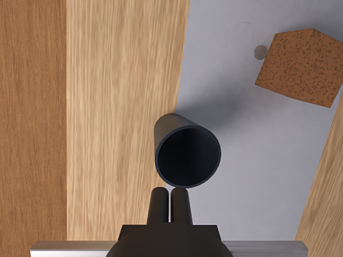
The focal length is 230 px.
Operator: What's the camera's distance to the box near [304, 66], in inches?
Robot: 10.9
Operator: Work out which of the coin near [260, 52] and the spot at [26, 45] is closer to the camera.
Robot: coin near [260, 52]
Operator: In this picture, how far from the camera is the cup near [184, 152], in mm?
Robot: 323
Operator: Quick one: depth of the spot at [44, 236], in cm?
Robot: 126.3
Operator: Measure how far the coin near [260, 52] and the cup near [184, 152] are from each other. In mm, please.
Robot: 178
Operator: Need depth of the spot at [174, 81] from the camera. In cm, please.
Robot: 32.5
